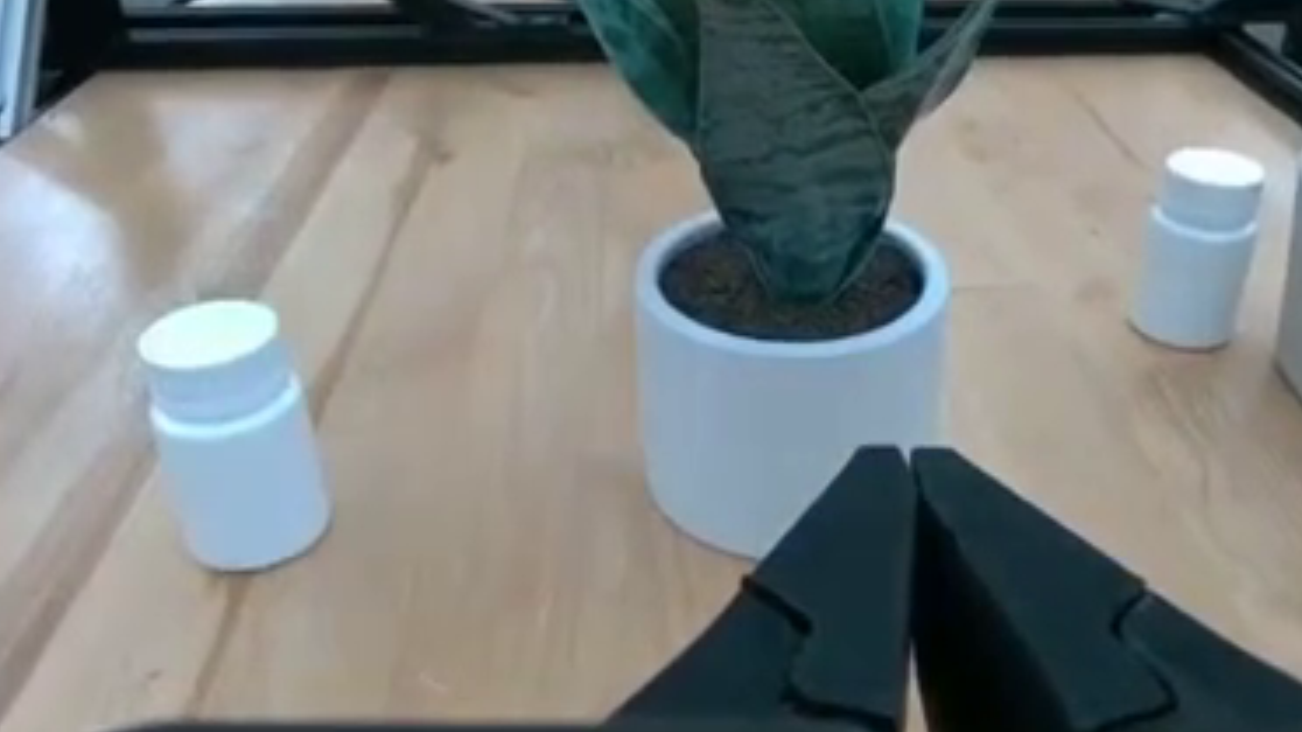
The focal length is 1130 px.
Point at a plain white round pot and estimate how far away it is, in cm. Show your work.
Location: (785, 376)
Edges: (638, 385), (943, 385)
Apparent size = 943 - 638 = 305 px
Real size ≈ 9.0 cm
Depth = focal length × real size / apparent size = 1130 × 9.0 / 305 = 33.3 cm
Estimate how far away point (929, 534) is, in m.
0.086
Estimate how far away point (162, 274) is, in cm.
48.3
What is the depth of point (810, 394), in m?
0.309
